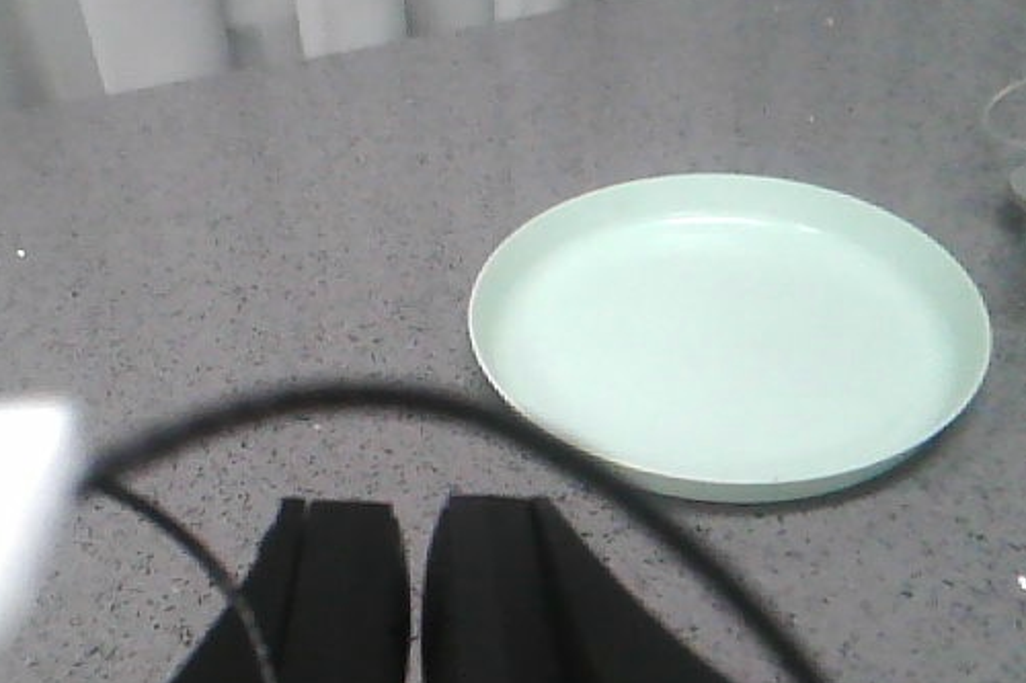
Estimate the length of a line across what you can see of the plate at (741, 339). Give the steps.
Actual size: about 17.8 cm
Edges: (470, 338), (990, 338)
Size in the image = 990 - 470 = 520 px
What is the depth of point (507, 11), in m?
0.674
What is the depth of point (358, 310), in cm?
43.7
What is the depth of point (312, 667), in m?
0.083
